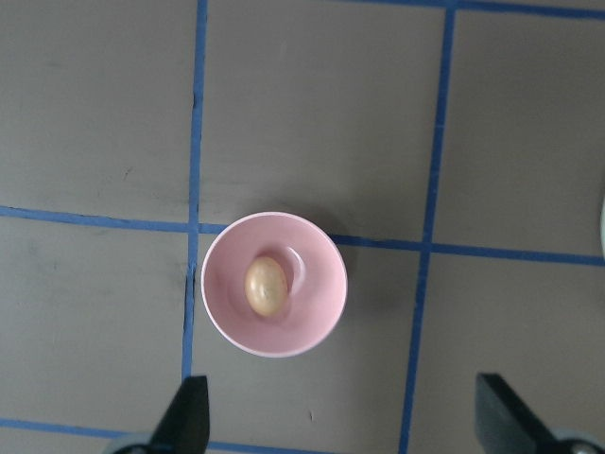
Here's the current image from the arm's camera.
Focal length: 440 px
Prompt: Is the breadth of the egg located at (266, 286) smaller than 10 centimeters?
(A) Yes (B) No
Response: A

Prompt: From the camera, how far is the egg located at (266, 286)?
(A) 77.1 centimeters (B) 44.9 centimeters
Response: B

